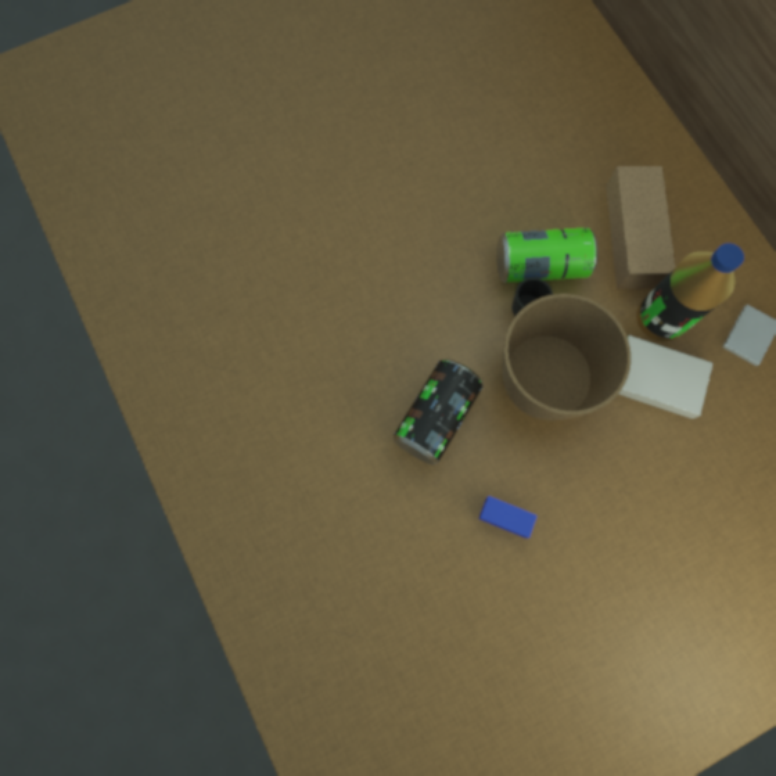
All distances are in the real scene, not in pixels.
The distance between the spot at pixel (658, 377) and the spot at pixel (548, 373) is 14 cm.
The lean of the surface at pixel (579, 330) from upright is 10 degrees.
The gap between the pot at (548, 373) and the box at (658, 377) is 2 cm.
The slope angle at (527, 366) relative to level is 0 degrees.
